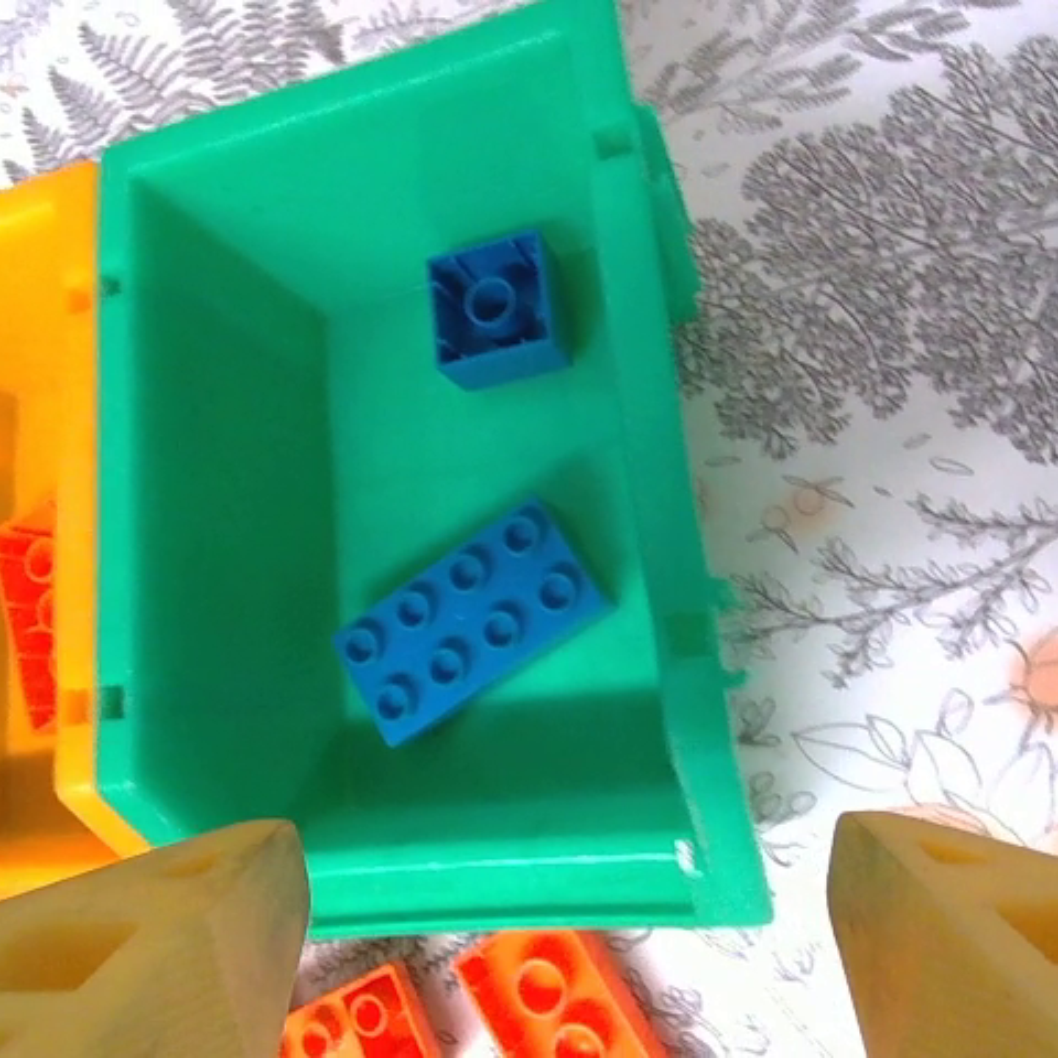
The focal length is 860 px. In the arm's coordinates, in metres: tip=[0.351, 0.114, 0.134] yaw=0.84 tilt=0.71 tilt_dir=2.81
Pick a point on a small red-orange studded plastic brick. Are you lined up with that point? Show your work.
Small red-orange studded plastic brick: pixel (554, 997)
Spot straight below the gripper: (666, 803)
Offset right in the picture ≈ -0.040 m
Offset up in the picture ≈ -0.051 m
Picture right, in the arm's axes = (cos(yaw), sin(yaw)) = (cos(0.84), sin(0.84)) = (0.667, 0.745)
Picture up, in the arm's axes = (-sin(yaw), cos(yaw)) = (-0.745, 0.667)
Move = offset right · picture right + offset up · picture up = -0.040 · (0.667, 0.745) + (-0.051) · (-0.745, 0.667) = (0.011, -0.064) m
Target = tip + move = (0.351, 0.114) + (0.011, -0.064) = (0.362, 0.050) m
Distance to move = √(0.011² + (-0.064)²) = 0.065 m
Lined up (within 0.02 m)? 0.065 ≥ 0.02, so no
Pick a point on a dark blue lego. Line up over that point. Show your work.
Dark blue lego: pixel (514, 589)
Spot straight below the gripper: (666, 803)
Offset right in the picture ≈ -0.043 m
Offset up in the picture ≈ 0.043 m
Picture right, in the arm's axes = (cos(yaw), sin(yaw)) = (cos(0.84), sin(0.84)) = (0.667, 0.745)
Picture up, in the arm's axes = (-sin(yaw), cos(yaw)) = (-0.745, 0.667)
Move = offset right · picture right + offset up · picture up = -0.043 · (0.667, 0.745) + 0.043 · (-0.745, 0.667) = (-0.061, -0.003) m
Target = tip + move = (0.351, 0.114) + (-0.061, -0.003) = (0.290, 0.111) m
Distance to move = √((-0.061)² + (-0.003)²) = 0.061 m
Already lined up (within 0.02 m)? 0.061 ≥ 0.02, so no
